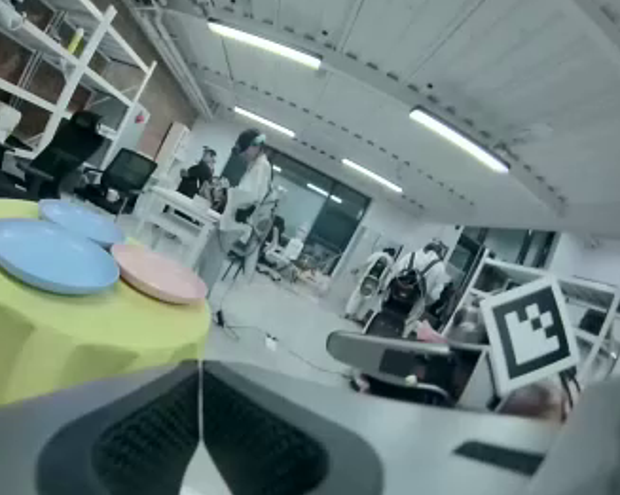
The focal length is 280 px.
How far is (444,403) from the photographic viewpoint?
207mm

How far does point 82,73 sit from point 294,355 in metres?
3.055

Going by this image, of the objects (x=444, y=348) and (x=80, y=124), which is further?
(x=80, y=124)

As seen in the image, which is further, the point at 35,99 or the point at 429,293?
the point at 429,293

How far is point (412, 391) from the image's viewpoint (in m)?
0.223

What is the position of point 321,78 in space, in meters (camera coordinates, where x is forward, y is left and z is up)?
(3.483, -0.263, 2.149)

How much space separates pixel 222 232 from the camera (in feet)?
6.876

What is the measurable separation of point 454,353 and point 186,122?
5815 mm

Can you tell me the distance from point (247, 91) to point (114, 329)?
5096 millimetres

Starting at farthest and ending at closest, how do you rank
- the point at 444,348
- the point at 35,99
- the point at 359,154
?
1. the point at 359,154
2. the point at 35,99
3. the point at 444,348

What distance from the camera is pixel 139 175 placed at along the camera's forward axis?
235.7cm

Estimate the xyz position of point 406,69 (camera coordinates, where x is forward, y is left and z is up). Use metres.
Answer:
(2.688, -1.065, 1.709)

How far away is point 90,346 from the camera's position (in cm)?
29.0

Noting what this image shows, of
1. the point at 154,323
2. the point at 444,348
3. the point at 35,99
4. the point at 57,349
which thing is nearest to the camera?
the point at 444,348

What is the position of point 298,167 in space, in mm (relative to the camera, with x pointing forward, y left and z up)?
(5367, 167, 1482)

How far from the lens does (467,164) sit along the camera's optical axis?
406.0cm

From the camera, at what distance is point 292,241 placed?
539.0 centimetres

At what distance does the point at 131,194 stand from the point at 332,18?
248.9cm

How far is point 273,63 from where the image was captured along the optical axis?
11.350 feet

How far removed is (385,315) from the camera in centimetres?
273.3

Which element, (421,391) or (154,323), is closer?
(421,391)

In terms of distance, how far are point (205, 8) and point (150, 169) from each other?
169.7 cm

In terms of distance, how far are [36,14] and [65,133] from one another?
4.100 ft
